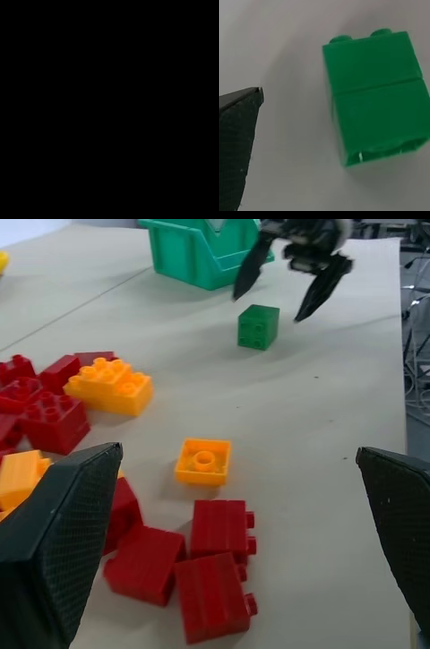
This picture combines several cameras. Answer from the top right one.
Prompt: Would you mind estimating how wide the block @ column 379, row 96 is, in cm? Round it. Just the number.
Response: 3

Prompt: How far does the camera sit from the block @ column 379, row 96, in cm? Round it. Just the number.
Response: 11

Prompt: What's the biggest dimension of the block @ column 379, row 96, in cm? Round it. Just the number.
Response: 5

